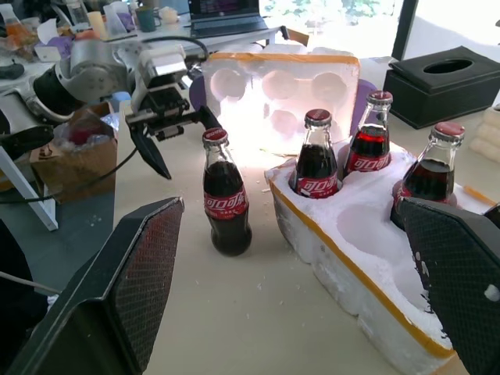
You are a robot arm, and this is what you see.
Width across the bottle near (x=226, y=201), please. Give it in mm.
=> Approximately 47mm
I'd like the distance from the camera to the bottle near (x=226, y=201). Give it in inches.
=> Approximately 14.0in
